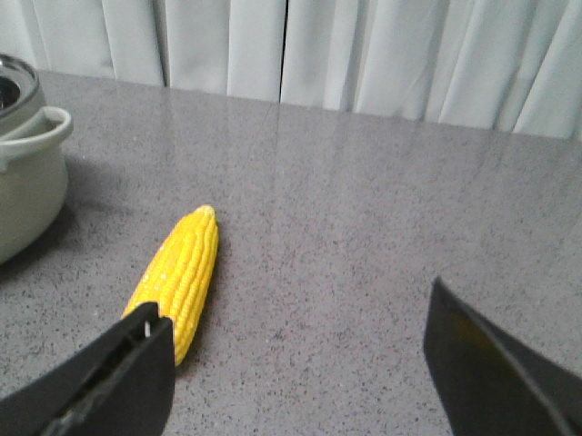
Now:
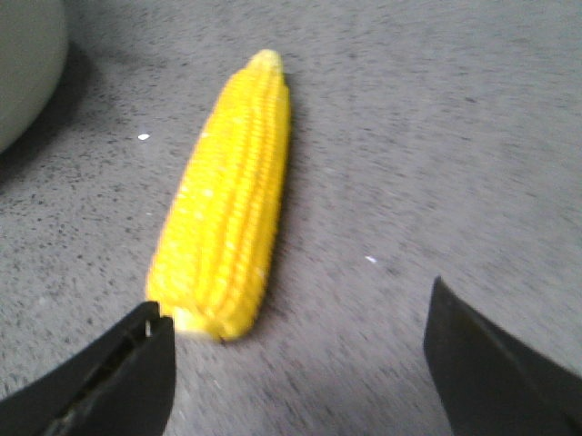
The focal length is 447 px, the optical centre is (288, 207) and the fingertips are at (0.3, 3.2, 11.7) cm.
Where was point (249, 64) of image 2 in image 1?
[194, 212]
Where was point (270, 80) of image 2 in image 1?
[207, 221]
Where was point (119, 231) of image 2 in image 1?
[89, 314]
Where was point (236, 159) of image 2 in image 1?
[182, 260]
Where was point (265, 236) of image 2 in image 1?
[196, 305]
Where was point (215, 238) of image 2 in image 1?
[166, 300]
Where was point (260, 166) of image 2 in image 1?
[197, 265]
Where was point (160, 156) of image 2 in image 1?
[123, 268]
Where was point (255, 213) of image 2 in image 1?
[192, 290]
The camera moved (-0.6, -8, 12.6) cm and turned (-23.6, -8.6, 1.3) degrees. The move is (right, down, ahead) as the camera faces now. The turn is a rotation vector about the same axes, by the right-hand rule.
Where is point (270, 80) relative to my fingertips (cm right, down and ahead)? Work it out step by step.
Match in image 1: (207, 221)
Lens distortion: small
Corrected for the turn = (207, 221) rotated by (23.6, 8.6, -1.3) degrees = (271, 30)
Parallax in y = 30 − 80 = -50 px
Pixels from centre = 30 − 207 = -177 px
Depth = (focal length × move down − pixels from centre × move ahead) / parallax = (447 × (-8) − (-177) × 12.6) / (-50) = (-3576 − (-2230.2)) / (-50) = -1345.8 / (-50) = 26.9 cm
Right of the camera = (x − centre x) × depth / focal length = (270 − 288) × 26.9 / 447 = -1.1 cm
Down from the camera = (y − centre y) × depth / focal length = (80 − 207) × 26.9 / 447 = -7.6 cm
Offset = (right, down, depth) − fingertips = (-1.1, -7.6, 26.9) − (0.3, 3.2, 11.7) = (-1.4, -10.8, 15.2) cm
Would closing now pinch that exact spot? no
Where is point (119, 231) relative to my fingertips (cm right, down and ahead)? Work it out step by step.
Match in image 1: (89, 314)
Lens distortion: small
Corrected for the turn = (89, 314) rotated by (23.6, 8.6, -1.3) degrees = (168, 130)
Parallax in y = 130 − 231 = -101 px
Pixels from centre = 130 − 207 = -77 px
Depth = (focal length × move down − pixels from centre × move ahead) / parallax = (447 × (-8) − (-77) × 12.6) / (-101) = (-3576 − (-970.2)) / (-101) = -2605.8 / (-101) = 25.8 cm
Right of the camera = (x − centre x) × depth / focal length = (119 − 288) × 25.8 / 447 = -9.8 cm
Down from the camera = (y − centre y) × depth / focal length = (231 − 207) × 25.8 / 447 = 1.4 cm
Offset = (right, down, depth) − fingertips = (-9.8, 1.4, 25.8) − (0.3, 3.2, 11.7) = (-10.1, -1.8, 14.1) cm
Would closing now pinch that exact spot? no
